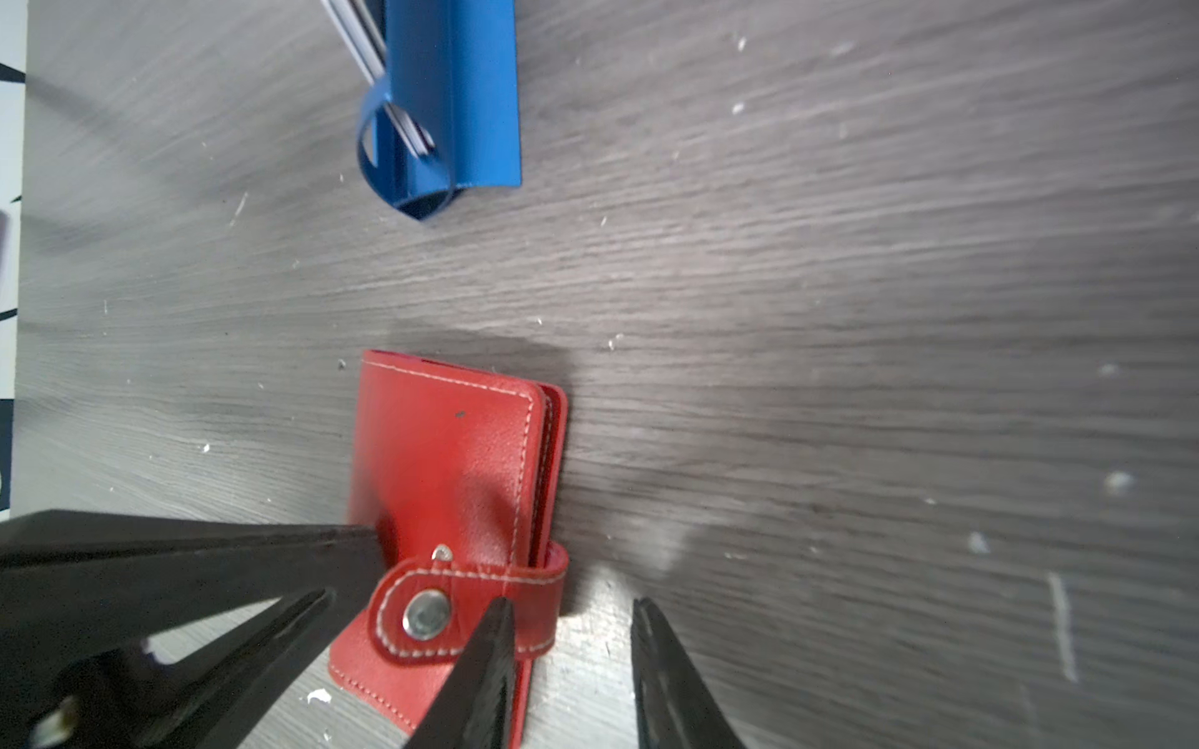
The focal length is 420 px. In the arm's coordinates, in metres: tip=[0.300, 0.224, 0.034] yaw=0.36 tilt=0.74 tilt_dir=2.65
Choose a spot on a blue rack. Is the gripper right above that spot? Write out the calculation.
Blue rack: pixel (454, 97)
Going straight down, the gripper lands at: (612, 582)
Offset right in the picture ≈ -0.042 m
Offset up in the picture ≈ 0.131 m
Picture right, in the arm's axes = (cos(yaw), sin(yaw)) = (cos(0.36), sin(0.36)) = (0.936, 0.352)
Picture up, in the arm's axes = (-sin(yaw), cos(yaw)) = (-0.352, 0.936)
Move = offset right × picture right + offset up × picture up = -0.042 × (0.936, 0.352) + 0.131 × (-0.352, 0.936) = (-0.085, 0.108) m
New position = tip + move = (0.300, 0.224) + (-0.085, 0.108) = (0.215, 0.332) m
Length of the move = √((-0.085)² + 0.108²) = 0.137 m
Lined up (within 0.02 m)? 0.137 ≥ 0.02, so no
